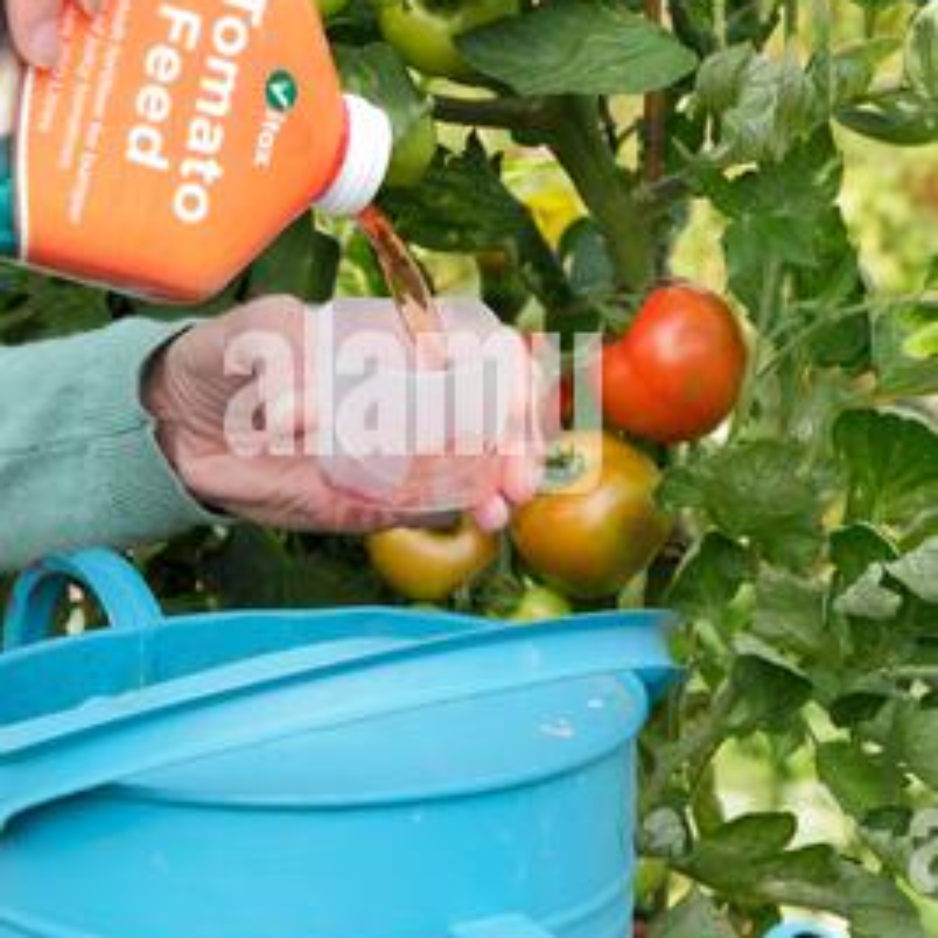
Question: Out of the sleeve cuff at (134, 439) and the watering can rim at (281, 708), which is closer in?
Answer: the watering can rim

Question: Give me the range from the camera to the blue watering can at (330, 908). Report lengths in feet.
Answer: 4.6 feet

Question: would the red tomato at (673, 365) be more than 0.43 feet across
(yes/no)
Answer: no

Question: What depth would a depth sensor at the camera report for the red tomato at (673, 365) in feet?
Answer: 5.3 feet

